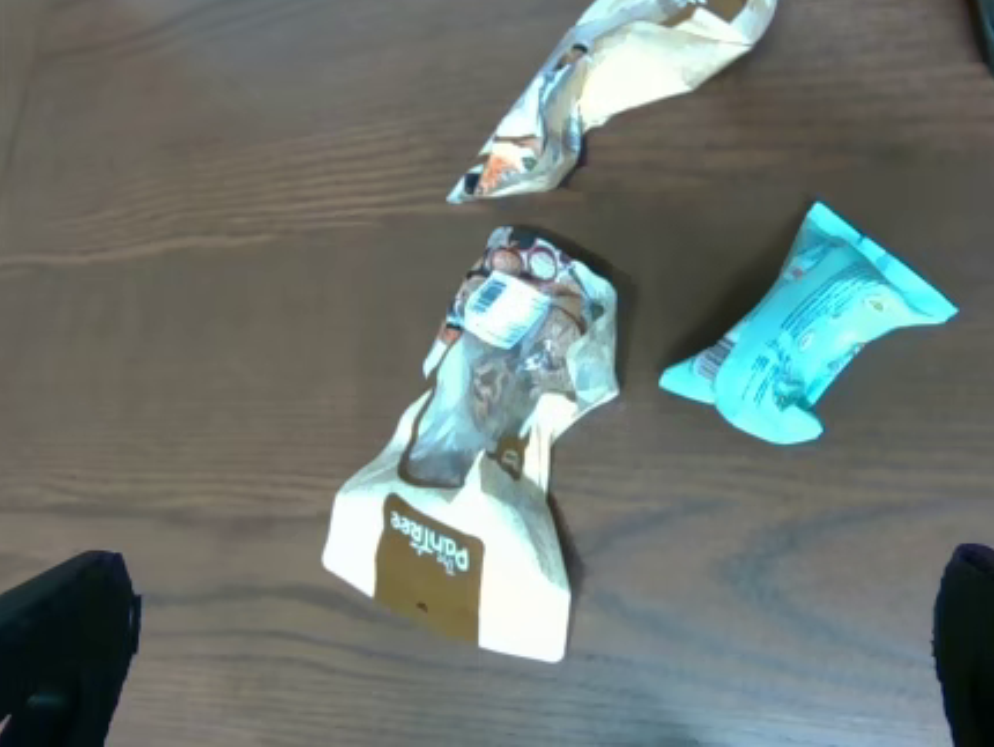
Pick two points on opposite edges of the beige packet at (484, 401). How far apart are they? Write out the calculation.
Physical span: about 22.2 cm
Edge pixels: (438, 630), (519, 229)
Apparent span = sqrt((519 - 438)^2 + (630 - 229)^2) = 409 px
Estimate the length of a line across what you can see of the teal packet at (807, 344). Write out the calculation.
Physical span: about 11.4 cm
Edge pixels: (735, 425), (888, 255)
Apparent span = sqrt((888 - 735)^2 + (425 - 255)^2) = 229 px
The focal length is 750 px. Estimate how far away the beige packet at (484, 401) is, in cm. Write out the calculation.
Distance = focal length * physical span / apparent span = 750 * 22.2 / 409 = 40.7 cm
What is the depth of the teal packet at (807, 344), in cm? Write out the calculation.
Distance = focal length * physical span / apparent span = 750 * 11.4 / 229 = 37.3 cm
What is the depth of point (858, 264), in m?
0.358
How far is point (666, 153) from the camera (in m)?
0.448
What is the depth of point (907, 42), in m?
0.420
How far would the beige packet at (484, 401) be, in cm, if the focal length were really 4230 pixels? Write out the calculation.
Distance = focal length * physical span / apparent span = 4230 * 22.2 / 409 = 229.6 cm
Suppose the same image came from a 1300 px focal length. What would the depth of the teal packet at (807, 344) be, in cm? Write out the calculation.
Distance = focal length * physical span / apparent span = 1300 * 11.4 / 229 = 64.7 cm
